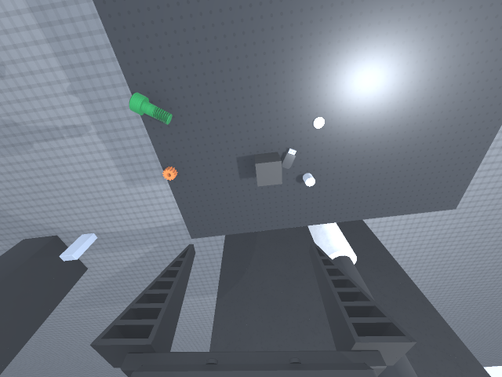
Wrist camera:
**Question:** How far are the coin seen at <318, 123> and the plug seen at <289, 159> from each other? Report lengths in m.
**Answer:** Roughly 0.083 m.

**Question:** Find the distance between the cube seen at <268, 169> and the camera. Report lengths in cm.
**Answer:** It's 33.6 cm away.

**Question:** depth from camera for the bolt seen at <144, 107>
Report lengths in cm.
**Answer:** 29.9 cm from the camera.

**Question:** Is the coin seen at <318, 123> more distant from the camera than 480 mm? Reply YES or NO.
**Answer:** NO

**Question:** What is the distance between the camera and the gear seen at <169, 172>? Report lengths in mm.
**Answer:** The gear seen at <169, 172> sits about 370 mm away.

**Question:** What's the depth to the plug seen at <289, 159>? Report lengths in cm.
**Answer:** Looks like 36.7 cm.

